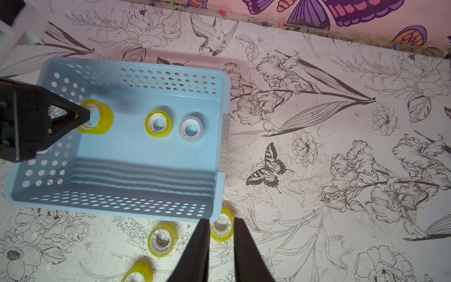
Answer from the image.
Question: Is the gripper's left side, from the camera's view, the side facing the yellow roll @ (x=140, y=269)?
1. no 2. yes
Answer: 2

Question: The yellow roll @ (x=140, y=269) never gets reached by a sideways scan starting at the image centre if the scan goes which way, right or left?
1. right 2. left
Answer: 1

